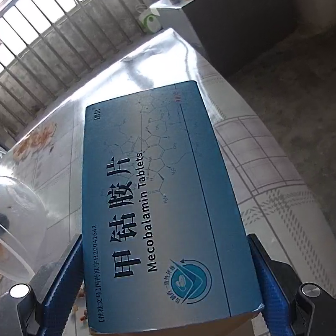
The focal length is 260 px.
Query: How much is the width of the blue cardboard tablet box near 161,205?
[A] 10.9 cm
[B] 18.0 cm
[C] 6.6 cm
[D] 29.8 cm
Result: [C]
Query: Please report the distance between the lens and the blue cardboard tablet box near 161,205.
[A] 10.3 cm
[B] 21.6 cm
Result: [A]
